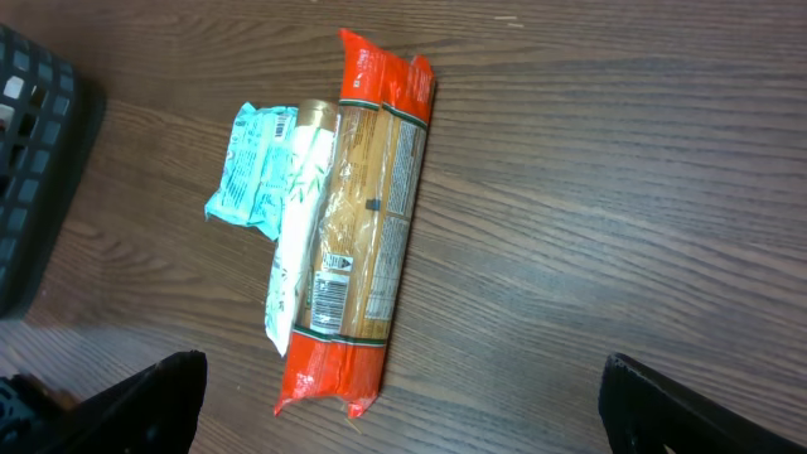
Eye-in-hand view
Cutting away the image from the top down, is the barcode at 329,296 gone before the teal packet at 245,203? no
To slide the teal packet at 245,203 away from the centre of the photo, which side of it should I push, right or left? right
